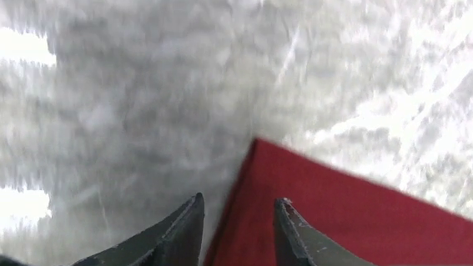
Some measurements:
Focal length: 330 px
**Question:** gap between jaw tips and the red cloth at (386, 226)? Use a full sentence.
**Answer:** Right now, the red cloth at (386, 226) is 11.4 centimeters from the gripper tips.

